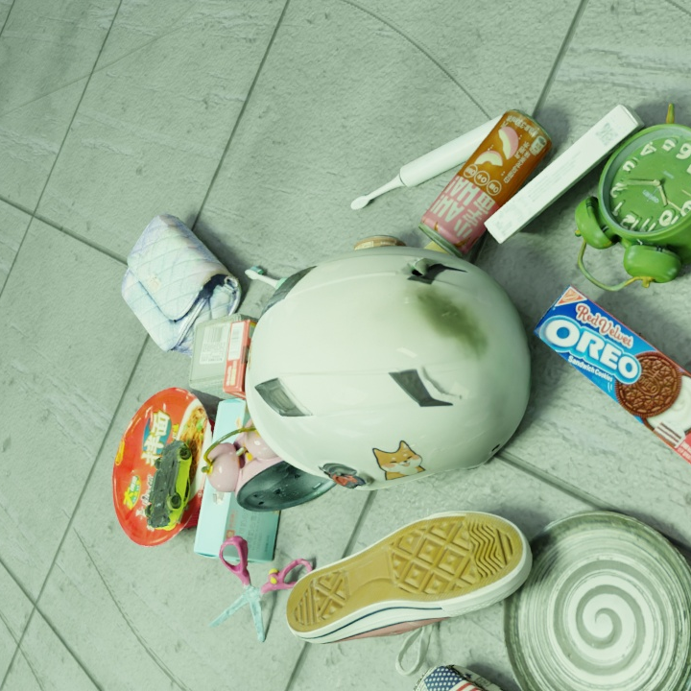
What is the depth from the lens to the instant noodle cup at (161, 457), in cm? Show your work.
Edges: (172, 387), (147, 546)
Physical size across the line of sight ≈ 19.7 cm
Size in the image = √((172 - 147)² + (546 - 387)²) = 161 px
Focal length ≈ 880 px
Distance = focal length · physical size / size in the image = 880 · 19.7 / 161 = 107.7 cm
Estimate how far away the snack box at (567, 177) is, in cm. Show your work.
Edges: (492, 235), (633, 111)
Physical size across the line of sight ≈ 17.1 cm
Size in the image = √((633 - 492)² + (235 - 111)²) = 188 px
Distance = focal length · physical size / size in the image = 880 · 17.1 / 188 = 80.0 cm
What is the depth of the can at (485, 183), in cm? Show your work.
Edges: (535, 120), (436, 244)
Physical size across the line of sight ≈ 15.6 cm
Size in the image = √((535 - 436)² + (244 - 120)²) = 159 px
Distance = focal length · physical size / size in the image = 880 · 15.6 / 159 = 86.3 cm
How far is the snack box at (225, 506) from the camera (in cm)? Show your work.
Edges: (238, 399), (213, 557)
Physical size across the line of sight ≈ 18.0 cm
Size in the image = √((238 - 213)² + (557 - 399)²) = 160 px
Distance = focal length · physical size / size in the image = 880 · 18.0 / 160 = 99.0 cm
